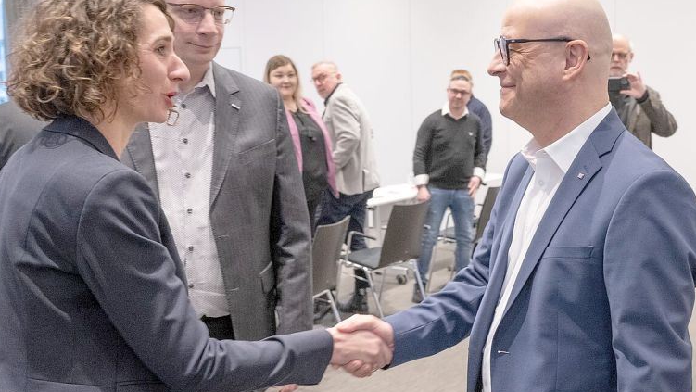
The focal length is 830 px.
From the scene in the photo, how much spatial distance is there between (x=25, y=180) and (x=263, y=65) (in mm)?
10444

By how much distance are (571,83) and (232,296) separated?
947mm

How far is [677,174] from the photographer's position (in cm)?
144

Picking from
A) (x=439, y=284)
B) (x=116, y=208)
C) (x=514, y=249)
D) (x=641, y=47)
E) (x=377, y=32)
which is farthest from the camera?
(x=377, y=32)

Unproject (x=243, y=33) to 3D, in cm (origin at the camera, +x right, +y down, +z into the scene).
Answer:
(-147, -227, 1174)

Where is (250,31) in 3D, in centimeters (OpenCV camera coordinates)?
(-135, -229, 1165)

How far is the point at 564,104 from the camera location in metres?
1.60

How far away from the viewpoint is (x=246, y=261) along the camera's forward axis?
2.05 m

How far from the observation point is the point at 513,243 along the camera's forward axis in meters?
1.64

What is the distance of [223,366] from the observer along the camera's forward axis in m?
1.38

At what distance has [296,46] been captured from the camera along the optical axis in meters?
11.2

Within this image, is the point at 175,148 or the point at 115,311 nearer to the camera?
the point at 115,311

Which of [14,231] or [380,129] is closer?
[14,231]

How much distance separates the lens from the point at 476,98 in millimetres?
8855

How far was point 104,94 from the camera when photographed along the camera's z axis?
4.46ft

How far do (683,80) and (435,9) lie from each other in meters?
3.11

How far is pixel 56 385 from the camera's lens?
1266 mm

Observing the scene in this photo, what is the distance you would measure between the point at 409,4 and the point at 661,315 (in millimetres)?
9250

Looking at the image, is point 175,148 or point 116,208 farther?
point 175,148

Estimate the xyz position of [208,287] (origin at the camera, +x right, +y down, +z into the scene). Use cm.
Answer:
(-34, 22, 202)

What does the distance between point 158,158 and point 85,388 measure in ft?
2.82

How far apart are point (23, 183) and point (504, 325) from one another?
0.88 metres

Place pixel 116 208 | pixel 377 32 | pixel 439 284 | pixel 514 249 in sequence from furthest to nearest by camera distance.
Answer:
1. pixel 377 32
2. pixel 439 284
3. pixel 514 249
4. pixel 116 208
